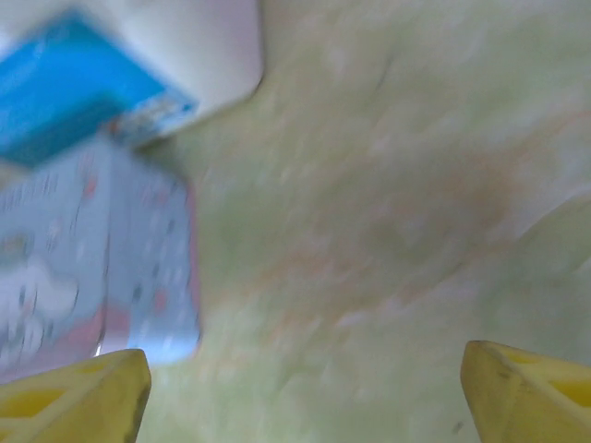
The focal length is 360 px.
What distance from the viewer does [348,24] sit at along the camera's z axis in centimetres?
25.4

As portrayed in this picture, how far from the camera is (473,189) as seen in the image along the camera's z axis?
18.6cm

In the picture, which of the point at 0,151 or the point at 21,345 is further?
the point at 0,151

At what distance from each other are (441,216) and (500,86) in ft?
0.263

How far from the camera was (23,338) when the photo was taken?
18.9cm

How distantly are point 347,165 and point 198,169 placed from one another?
0.120 meters

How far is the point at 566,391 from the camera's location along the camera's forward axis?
0.072 metres

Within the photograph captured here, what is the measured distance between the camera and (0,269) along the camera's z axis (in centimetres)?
21.7

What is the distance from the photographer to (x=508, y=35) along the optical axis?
202mm

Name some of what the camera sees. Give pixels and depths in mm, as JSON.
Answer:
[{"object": "tin", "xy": [92, 257], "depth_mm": 183}]

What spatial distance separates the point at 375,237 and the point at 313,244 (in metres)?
0.037

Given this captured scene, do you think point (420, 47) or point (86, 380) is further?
point (420, 47)

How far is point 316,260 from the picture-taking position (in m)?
0.212

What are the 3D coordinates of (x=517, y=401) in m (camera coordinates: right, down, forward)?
(0.044, 0.036, 0.071)

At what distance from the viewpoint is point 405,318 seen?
18.2 cm

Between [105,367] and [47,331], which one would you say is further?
[47,331]

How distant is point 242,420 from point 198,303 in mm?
76

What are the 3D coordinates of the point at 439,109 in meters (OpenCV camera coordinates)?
(0.082, -0.065, 0.207)
